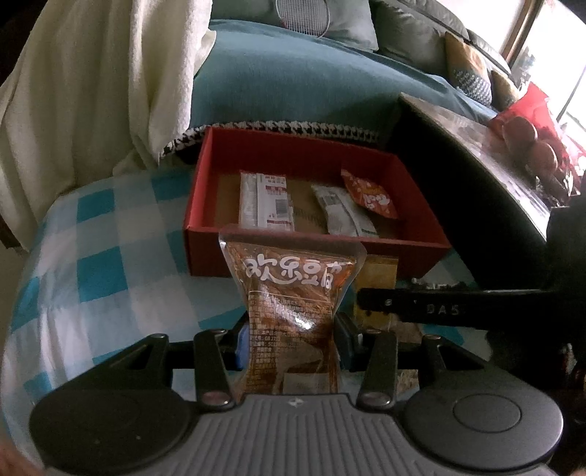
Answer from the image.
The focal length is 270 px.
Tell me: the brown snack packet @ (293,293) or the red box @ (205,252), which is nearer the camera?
The brown snack packet
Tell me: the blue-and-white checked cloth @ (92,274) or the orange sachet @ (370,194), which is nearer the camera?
The blue-and-white checked cloth
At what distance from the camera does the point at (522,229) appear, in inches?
10.4 in
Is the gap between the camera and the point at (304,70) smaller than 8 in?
No
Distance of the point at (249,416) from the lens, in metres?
0.054 m
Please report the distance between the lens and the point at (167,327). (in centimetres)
22.1 cm
